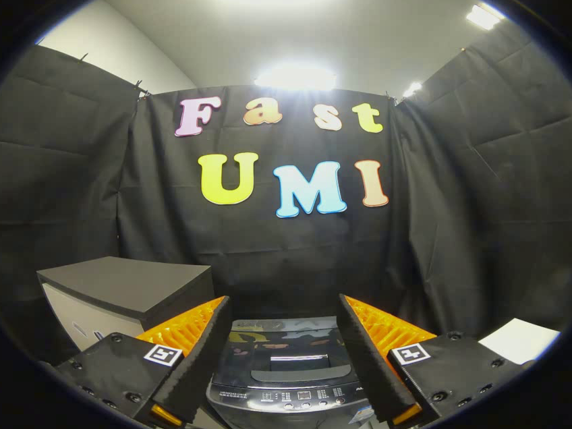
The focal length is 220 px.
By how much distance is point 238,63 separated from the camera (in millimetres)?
2005

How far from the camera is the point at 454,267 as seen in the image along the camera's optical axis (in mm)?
767

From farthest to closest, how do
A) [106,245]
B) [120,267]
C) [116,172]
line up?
[116,172] → [106,245] → [120,267]

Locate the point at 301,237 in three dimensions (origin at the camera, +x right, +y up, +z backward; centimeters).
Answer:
(7.8, -13.2, -108.7)

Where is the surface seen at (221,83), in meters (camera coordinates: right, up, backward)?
(-0.878, 2.018, -2.400)

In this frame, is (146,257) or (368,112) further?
(368,112)

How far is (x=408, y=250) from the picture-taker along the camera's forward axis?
1.066 metres

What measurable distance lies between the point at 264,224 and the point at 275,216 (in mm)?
74

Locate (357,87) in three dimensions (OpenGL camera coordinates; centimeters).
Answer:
(99.6, 205.5, -251.0)

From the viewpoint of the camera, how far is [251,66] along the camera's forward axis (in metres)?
2.089

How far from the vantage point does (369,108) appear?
4.258 ft

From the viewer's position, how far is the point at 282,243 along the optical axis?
42.56 inches

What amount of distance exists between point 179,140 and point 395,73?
9.008 feet

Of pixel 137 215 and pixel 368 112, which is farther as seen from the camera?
pixel 368 112

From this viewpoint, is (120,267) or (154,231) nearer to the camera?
(120,267)

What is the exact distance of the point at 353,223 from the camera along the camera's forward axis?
3.691 ft

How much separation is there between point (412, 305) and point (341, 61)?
2.869 m

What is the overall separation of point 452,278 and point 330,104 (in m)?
1.358

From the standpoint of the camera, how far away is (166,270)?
48.1 centimetres

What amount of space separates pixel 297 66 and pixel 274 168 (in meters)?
2.068

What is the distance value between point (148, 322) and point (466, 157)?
126.6cm

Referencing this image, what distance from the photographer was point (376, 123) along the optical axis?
1.273 meters

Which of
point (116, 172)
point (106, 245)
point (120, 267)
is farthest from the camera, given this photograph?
point (116, 172)
